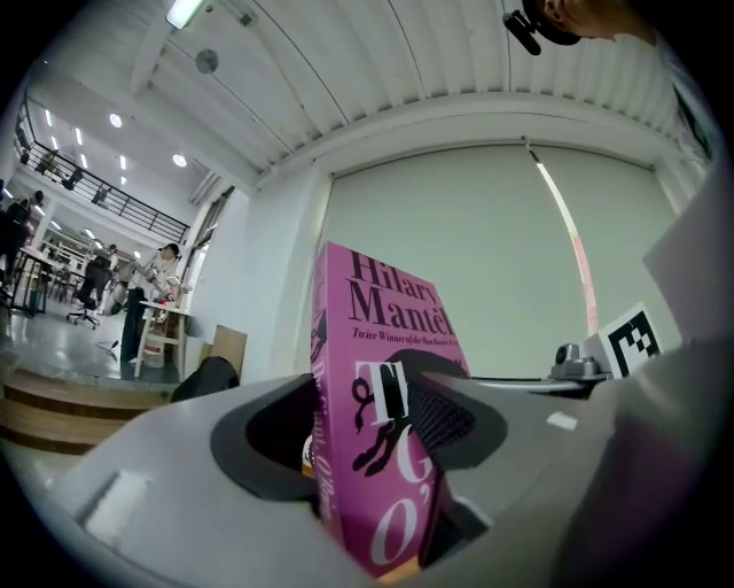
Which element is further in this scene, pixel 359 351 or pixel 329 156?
pixel 329 156

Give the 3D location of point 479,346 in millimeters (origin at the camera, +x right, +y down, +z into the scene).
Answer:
(555, 269, 708)

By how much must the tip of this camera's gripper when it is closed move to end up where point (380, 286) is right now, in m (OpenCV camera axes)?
(0.005, -0.056, 0.020)

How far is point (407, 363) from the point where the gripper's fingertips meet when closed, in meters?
0.023

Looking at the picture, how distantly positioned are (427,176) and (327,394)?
1.423m

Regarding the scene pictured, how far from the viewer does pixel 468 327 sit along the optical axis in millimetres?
755

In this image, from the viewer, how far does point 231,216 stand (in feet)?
6.752

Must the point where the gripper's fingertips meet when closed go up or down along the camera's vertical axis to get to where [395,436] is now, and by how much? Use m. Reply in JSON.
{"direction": "down", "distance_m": 0.034}

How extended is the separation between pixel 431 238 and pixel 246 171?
7.411ft

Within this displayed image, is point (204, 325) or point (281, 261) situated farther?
point (204, 325)

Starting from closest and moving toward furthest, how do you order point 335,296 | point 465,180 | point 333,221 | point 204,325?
1. point 335,296
2. point 465,180
3. point 333,221
4. point 204,325

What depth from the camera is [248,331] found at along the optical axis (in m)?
1.132

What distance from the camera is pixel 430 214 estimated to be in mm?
998

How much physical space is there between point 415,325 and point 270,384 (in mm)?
105

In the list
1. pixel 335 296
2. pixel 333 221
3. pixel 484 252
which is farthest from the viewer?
pixel 333 221

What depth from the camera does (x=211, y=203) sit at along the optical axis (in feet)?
13.750

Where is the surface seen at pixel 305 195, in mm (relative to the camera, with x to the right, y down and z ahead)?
(-473, -776, 1287)

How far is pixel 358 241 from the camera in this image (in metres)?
1.172

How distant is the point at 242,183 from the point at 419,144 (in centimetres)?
197.7

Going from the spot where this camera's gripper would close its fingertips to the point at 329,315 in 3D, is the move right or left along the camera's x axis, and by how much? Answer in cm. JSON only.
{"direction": "left", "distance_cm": 2.8}

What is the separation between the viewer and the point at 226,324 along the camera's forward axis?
51.68 inches

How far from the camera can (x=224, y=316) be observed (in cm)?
136.8

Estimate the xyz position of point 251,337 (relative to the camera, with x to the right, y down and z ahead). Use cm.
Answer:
(-79.9, 34.0, 109.5)

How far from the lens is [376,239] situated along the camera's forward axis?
1.113m

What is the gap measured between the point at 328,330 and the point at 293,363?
1209 millimetres

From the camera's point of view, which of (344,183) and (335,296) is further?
(344,183)

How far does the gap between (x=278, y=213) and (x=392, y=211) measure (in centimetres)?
102.5
